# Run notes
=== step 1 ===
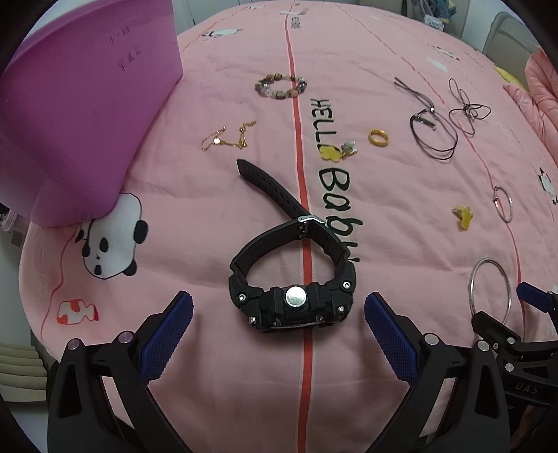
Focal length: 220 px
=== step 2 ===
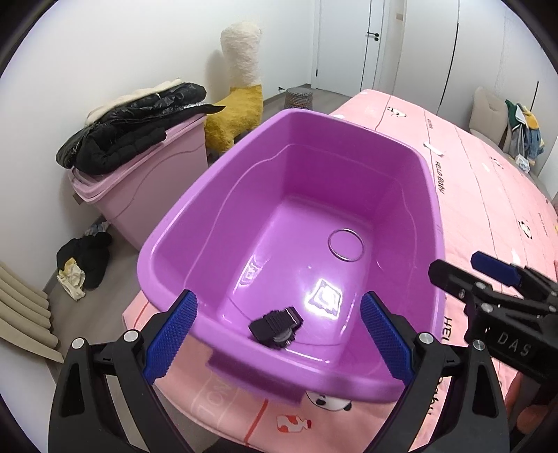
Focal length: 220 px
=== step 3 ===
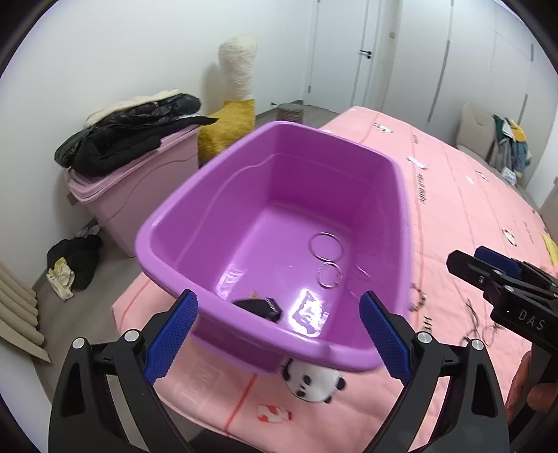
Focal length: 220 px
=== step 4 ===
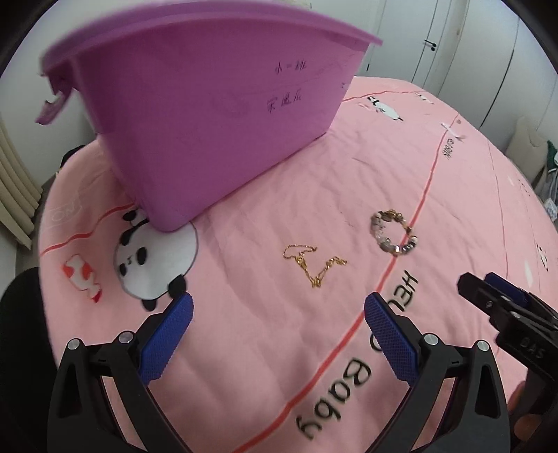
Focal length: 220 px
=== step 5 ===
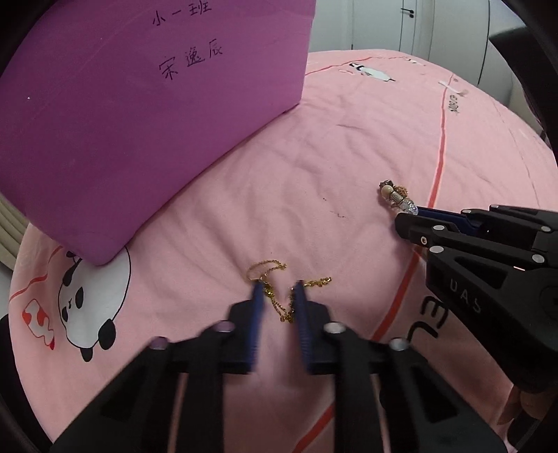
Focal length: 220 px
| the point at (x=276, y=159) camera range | 17.7 centimeters |
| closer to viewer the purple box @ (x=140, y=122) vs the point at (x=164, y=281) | the purple box @ (x=140, y=122) |
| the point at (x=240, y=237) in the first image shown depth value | 14.5 centimeters |
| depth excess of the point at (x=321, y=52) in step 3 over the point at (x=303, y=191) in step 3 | 157.5 centimeters |
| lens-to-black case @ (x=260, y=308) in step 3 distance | 23.8 centimeters |
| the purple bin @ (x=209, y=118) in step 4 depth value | 11.8 centimeters |
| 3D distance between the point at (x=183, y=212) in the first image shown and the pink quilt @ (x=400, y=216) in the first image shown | 17.1 centimeters |
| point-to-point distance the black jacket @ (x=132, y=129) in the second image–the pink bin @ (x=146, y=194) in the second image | 29.2 centimeters |
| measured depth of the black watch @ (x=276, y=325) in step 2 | 20.3 centimeters |
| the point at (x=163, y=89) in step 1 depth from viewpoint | 20.8 centimeters |
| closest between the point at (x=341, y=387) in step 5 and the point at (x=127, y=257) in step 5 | the point at (x=341, y=387) in step 5 |
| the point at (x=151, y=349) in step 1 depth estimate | 6.4 centimeters |
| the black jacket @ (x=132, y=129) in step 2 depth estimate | 63.6 centimeters |
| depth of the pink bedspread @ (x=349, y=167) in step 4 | 27.5 centimeters |
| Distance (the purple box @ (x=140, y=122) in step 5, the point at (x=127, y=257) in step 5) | 9.7 centimeters |
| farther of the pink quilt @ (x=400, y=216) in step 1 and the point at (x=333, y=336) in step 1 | the pink quilt @ (x=400, y=216) in step 1 |
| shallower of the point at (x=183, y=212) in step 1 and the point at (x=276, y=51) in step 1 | the point at (x=183, y=212) in step 1 |
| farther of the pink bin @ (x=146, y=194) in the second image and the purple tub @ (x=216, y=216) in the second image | the pink bin |
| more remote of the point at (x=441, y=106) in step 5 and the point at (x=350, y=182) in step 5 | the point at (x=441, y=106) in step 5 |
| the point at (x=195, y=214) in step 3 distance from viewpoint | 23.7 centimeters |
